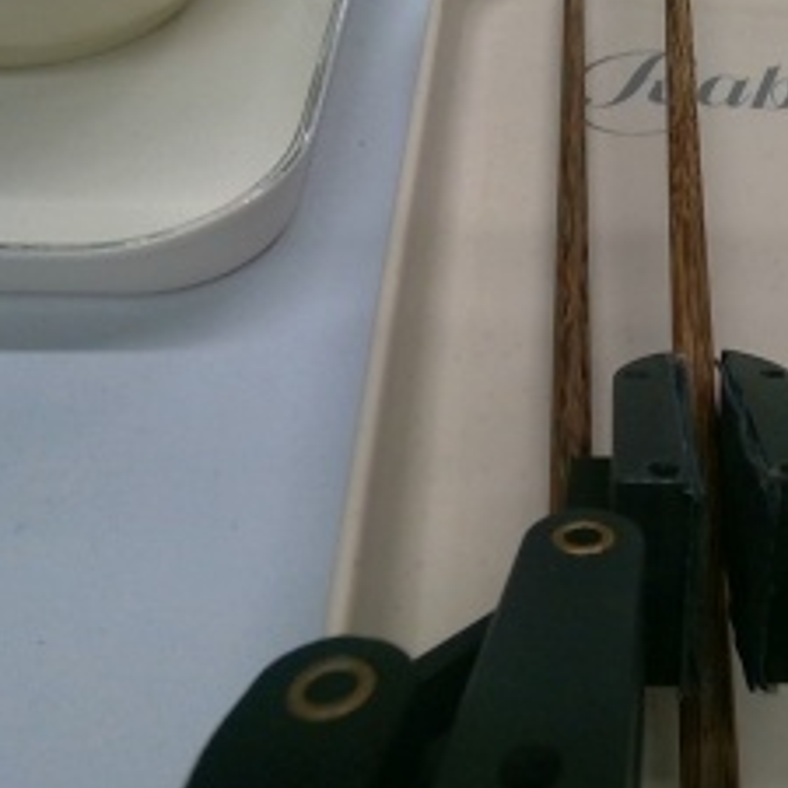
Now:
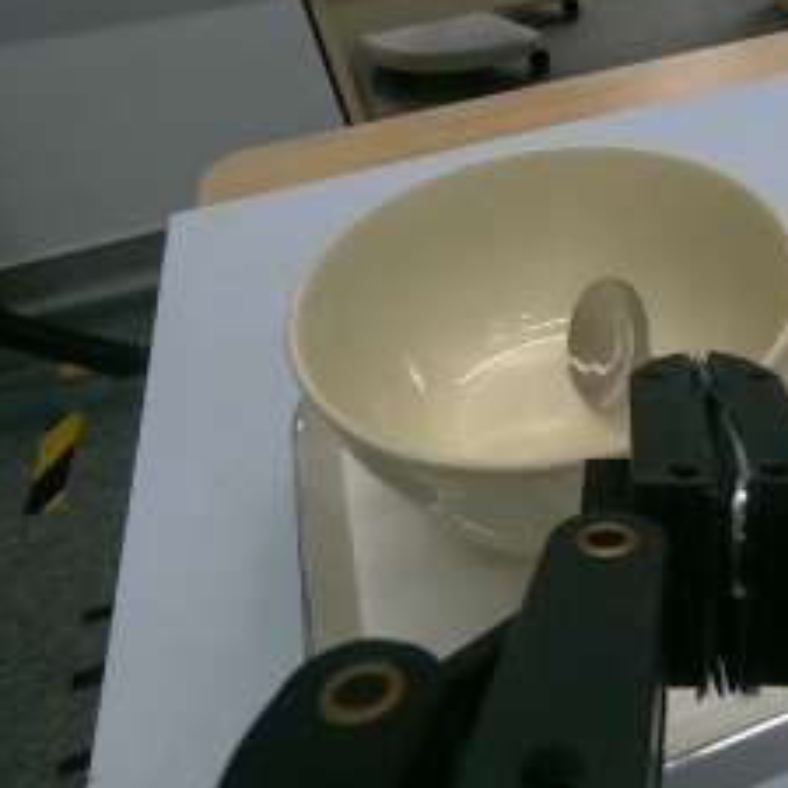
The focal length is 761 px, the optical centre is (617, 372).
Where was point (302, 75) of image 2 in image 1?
out of view
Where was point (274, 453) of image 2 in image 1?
out of view
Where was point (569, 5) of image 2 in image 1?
out of view
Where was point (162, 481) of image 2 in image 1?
out of view
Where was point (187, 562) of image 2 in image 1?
out of view
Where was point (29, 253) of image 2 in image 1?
out of view
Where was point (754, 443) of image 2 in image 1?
on the gripper
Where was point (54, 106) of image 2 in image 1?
out of view
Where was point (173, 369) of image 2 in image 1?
out of view
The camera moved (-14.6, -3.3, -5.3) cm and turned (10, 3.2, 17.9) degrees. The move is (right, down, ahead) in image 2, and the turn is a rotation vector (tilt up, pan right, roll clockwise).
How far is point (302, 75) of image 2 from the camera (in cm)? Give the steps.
Match in image 1: out of view, so can't triangulate
Depth by eye ≈ 120.0 cm
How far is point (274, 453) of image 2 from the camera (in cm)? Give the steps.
Match in image 1: out of view, so can't triangulate
Depth by eye ≈ 23.2 cm
